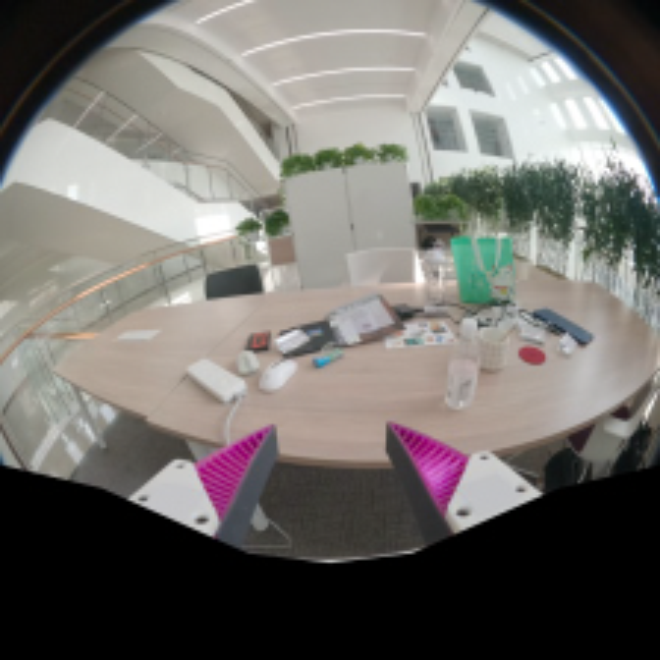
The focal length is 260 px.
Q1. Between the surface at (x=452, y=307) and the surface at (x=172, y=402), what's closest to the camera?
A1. the surface at (x=172, y=402)

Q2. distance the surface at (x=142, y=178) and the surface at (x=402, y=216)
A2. about 3.661 m

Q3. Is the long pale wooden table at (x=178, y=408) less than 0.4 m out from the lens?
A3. no

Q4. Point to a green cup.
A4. I don't see any green cup in this image.

